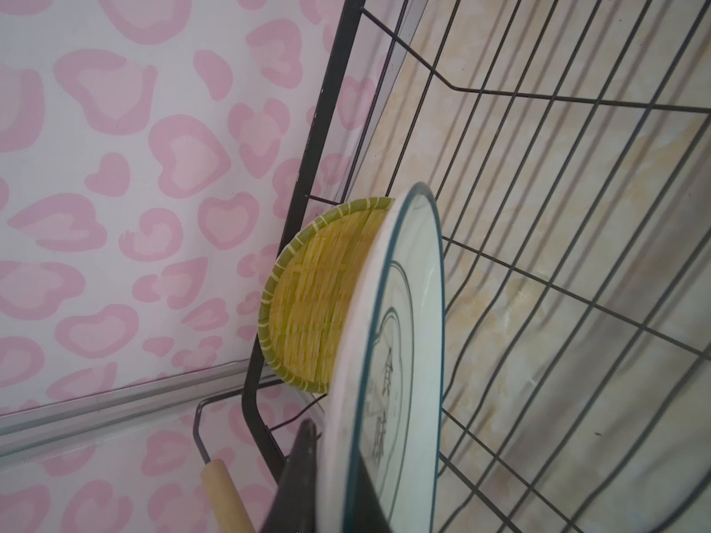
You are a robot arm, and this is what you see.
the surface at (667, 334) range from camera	214 mm
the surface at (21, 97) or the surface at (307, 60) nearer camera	The surface at (21, 97)
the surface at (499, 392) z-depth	274 mm
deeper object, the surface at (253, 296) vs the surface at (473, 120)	The surface at (253, 296)
